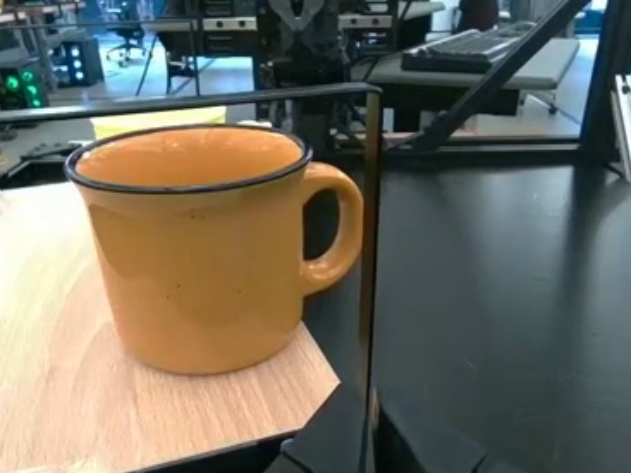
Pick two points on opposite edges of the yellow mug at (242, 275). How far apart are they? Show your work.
True size ≈ 13.0 cm
Edge pixels: (194, 126), (269, 356)
Size in pixels = √((269 - 194)² + (356 - 126)²) = 242 px
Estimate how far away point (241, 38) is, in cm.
101.7
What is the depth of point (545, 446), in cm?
28.5
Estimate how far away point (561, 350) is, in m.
0.36
